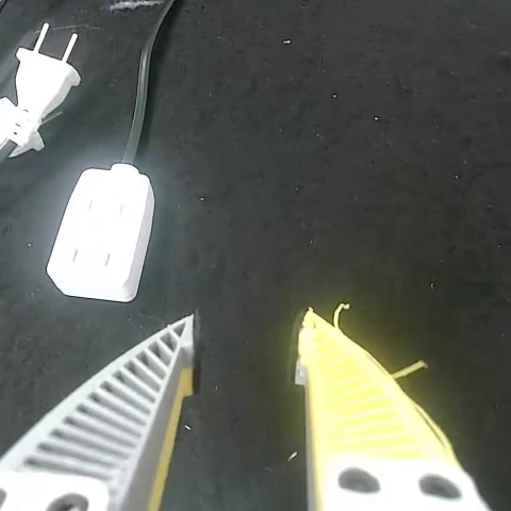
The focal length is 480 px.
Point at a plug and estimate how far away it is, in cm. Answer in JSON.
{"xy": [98, 256], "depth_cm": 17.3}
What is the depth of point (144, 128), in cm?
22.1
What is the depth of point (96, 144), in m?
0.216
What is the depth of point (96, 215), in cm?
18.0
